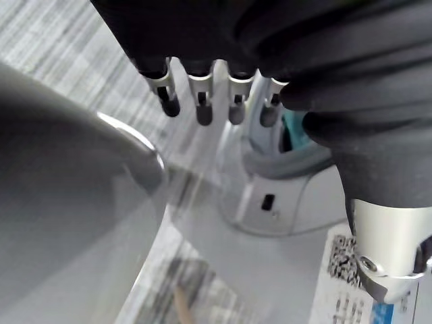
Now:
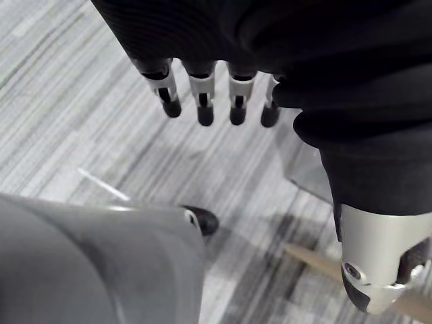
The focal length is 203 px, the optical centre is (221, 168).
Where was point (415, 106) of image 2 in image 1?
on the gripper
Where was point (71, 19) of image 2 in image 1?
out of view
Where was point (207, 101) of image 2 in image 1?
on the gripper
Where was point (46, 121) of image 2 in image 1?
out of view
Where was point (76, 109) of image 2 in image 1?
out of view
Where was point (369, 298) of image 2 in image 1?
on the gripper
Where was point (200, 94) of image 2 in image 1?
on the gripper
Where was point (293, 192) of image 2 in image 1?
[177, 240]
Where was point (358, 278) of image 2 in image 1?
on the gripper
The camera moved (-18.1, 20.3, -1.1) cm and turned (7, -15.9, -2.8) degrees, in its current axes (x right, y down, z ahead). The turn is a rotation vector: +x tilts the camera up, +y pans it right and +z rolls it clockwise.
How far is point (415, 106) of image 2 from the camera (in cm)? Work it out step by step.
In image 1: it moves with the camera, so can't triangulate
Depth ~ 4.1 cm
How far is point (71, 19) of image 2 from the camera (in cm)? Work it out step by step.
In image 1: out of view, so can't triangulate
Depth ~ 64.6 cm
